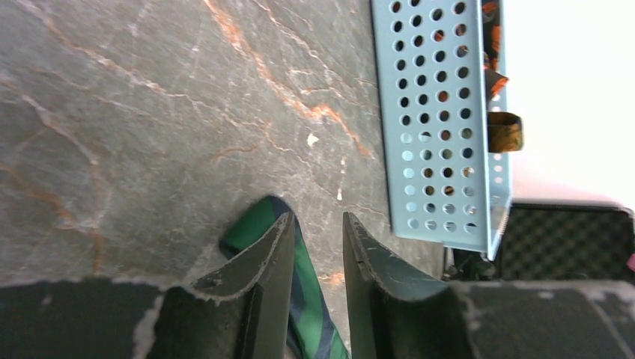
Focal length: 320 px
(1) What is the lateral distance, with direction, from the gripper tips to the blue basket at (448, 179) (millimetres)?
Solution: right by 102 millimetres
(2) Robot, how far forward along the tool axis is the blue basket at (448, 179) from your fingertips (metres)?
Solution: ~0.082 metres
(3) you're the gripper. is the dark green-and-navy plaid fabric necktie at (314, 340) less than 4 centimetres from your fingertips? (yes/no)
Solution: no
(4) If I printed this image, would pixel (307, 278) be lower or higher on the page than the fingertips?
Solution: lower
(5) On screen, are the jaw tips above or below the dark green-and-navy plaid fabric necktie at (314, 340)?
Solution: above
